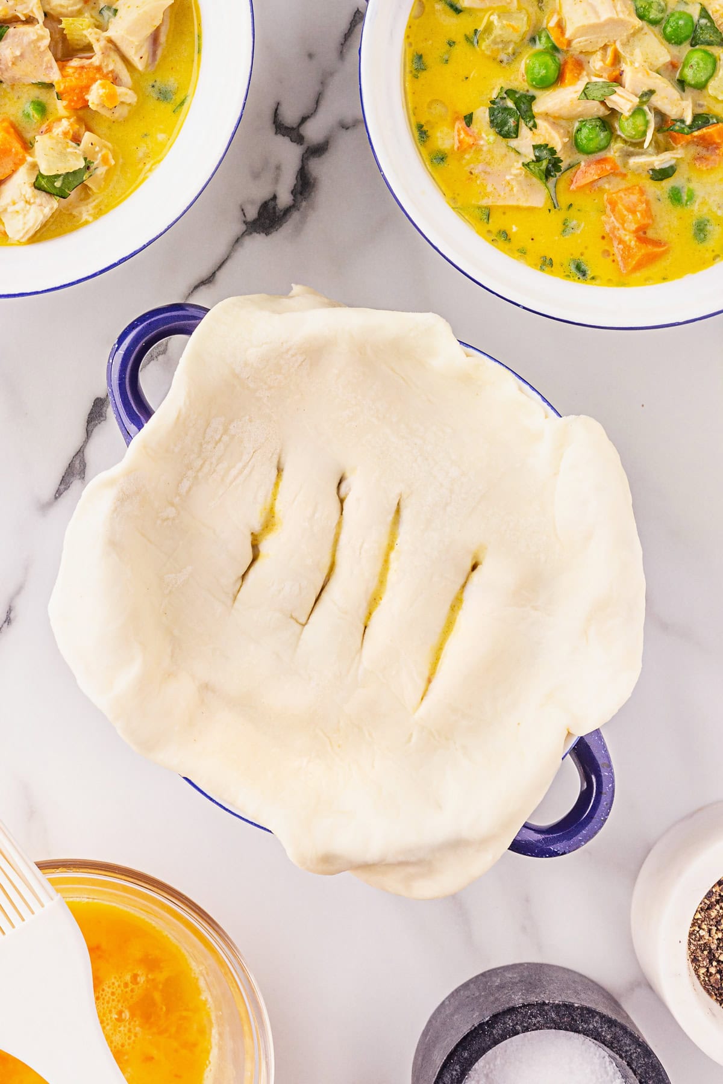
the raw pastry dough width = 5.5 in
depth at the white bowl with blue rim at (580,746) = 14.1 in
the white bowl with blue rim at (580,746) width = 5.3 in
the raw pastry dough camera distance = 13.7 in
